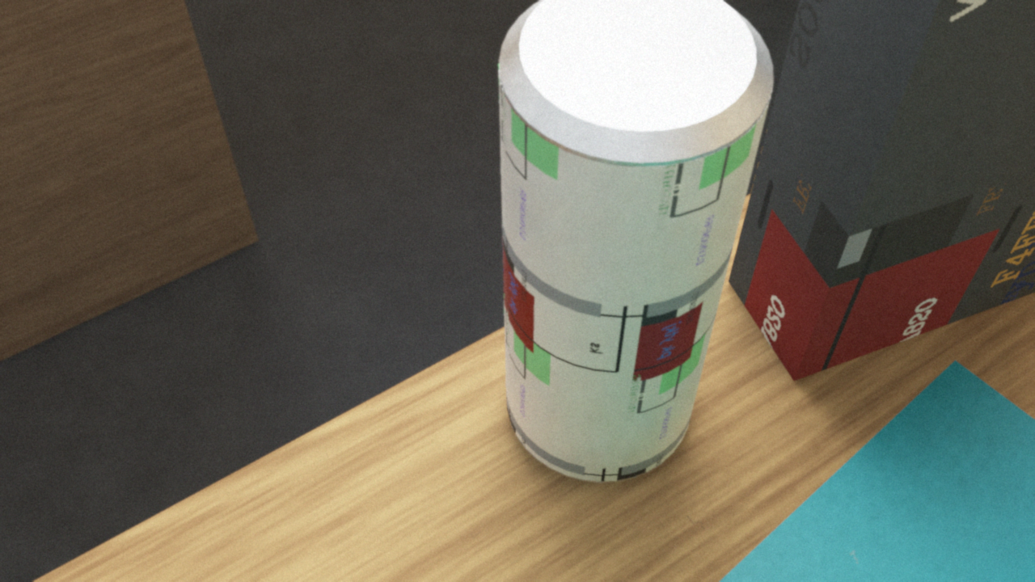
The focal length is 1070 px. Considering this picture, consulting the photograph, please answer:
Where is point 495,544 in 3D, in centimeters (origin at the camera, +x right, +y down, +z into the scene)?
(-0.6, 6.8, 28.7)

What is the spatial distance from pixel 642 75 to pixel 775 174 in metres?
0.100

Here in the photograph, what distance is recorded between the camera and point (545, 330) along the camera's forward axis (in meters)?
0.245

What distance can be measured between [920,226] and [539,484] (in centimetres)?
12.2

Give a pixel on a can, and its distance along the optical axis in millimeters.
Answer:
(620, 218), 205 millimeters

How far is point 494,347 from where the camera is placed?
12.79 inches

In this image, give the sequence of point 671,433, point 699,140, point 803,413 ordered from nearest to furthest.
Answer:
point 699,140 < point 671,433 < point 803,413

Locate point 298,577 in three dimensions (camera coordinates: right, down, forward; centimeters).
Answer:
(-5.7, 7.5, 28.2)

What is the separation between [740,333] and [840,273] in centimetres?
5.7

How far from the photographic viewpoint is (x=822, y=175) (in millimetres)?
265

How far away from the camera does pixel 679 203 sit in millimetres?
203

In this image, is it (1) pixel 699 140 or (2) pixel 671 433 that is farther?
(2) pixel 671 433

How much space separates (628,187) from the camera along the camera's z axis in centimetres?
19.8

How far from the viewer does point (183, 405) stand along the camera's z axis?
137.4 centimetres

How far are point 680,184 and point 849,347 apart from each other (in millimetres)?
137

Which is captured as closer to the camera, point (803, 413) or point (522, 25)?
point (522, 25)

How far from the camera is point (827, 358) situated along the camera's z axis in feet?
1.027

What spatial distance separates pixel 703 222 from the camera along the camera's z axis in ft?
0.693
